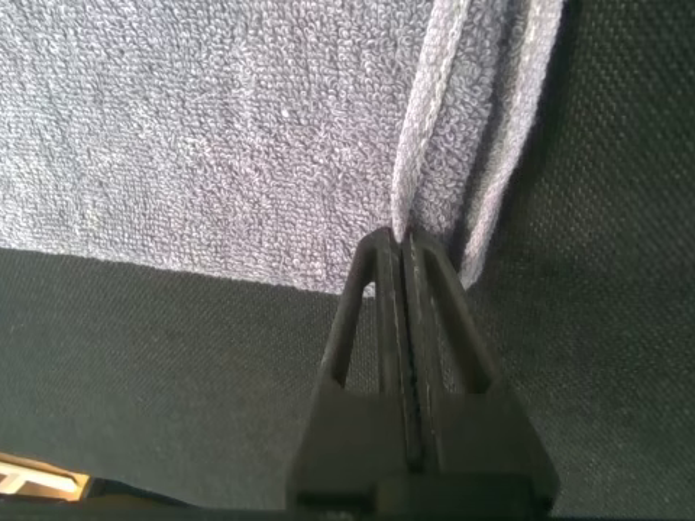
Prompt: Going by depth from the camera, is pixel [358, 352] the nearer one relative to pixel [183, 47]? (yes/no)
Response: No.

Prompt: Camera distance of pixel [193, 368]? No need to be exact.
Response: About 20 cm.

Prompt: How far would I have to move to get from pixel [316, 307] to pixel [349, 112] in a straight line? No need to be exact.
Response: About 7 cm.

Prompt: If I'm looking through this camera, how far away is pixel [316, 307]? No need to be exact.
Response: About 16 cm.

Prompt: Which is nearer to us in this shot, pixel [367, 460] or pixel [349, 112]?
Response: Pixel [367, 460].

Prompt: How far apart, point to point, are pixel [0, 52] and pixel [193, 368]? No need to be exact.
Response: About 13 cm.

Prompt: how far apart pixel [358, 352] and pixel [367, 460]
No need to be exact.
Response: About 9 cm.

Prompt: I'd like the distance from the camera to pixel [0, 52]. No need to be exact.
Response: About 14 cm.

